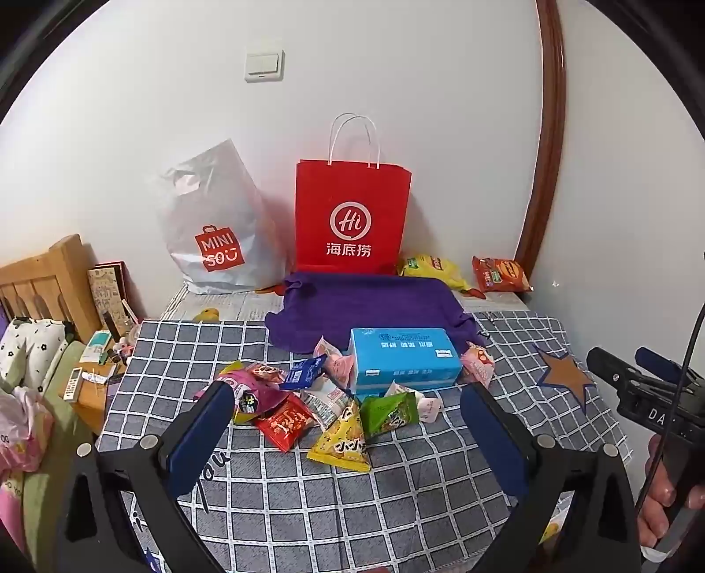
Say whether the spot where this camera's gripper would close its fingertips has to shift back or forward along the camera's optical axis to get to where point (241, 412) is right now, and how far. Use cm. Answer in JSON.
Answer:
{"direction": "forward", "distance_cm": 15.4}

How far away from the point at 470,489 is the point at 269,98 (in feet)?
2.620

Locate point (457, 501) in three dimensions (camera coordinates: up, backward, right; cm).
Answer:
(-23.0, -24.0, 12.9)

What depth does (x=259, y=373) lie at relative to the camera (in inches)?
14.34

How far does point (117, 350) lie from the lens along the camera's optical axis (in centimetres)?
56.0

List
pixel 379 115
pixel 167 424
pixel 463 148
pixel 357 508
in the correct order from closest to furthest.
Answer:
pixel 357 508 < pixel 167 424 < pixel 379 115 < pixel 463 148

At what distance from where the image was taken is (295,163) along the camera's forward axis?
0.563m

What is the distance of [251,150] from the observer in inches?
20.85

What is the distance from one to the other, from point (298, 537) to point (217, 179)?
1.730 ft

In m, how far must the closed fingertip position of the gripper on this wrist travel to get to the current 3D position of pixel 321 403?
0.219

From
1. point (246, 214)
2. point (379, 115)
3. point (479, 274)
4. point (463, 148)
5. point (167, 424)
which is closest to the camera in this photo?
point (167, 424)

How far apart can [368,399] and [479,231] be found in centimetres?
61.8

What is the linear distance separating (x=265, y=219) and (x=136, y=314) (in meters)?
0.631

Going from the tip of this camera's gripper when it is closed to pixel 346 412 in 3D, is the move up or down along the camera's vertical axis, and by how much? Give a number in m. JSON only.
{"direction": "down", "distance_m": 0.082}

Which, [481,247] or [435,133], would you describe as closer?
[435,133]

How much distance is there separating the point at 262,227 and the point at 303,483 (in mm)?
449

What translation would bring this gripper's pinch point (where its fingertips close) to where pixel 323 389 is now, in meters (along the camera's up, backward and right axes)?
(-0.076, -0.217, -0.032)

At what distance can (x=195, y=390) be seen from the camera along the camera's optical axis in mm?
342

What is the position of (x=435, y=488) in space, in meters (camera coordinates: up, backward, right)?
(-0.213, -0.254, 0.102)

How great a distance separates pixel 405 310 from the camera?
55.2 centimetres

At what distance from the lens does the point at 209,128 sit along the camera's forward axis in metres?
0.478

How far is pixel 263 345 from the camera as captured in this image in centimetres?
43.1

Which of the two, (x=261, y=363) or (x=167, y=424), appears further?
(x=261, y=363)

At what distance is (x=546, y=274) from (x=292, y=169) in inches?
30.68

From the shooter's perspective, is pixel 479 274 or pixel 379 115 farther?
pixel 479 274

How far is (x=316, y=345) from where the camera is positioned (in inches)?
16.61

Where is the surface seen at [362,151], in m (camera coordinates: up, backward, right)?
(0.366, -0.565, 0.034)
